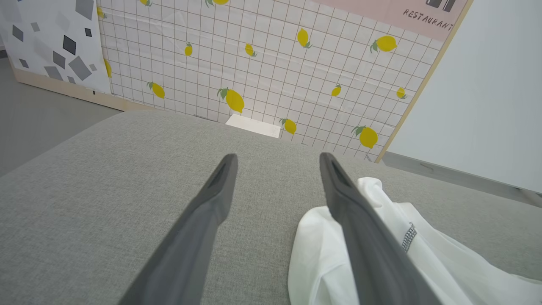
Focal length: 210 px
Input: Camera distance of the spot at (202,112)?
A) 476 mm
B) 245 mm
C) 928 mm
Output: C) 928 mm
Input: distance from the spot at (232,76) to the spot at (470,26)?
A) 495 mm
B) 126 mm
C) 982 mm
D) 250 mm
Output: C) 982 mm
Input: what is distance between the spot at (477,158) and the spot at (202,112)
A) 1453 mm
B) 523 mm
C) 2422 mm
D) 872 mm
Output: A) 1453 mm
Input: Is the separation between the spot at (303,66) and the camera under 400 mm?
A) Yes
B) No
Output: B) No
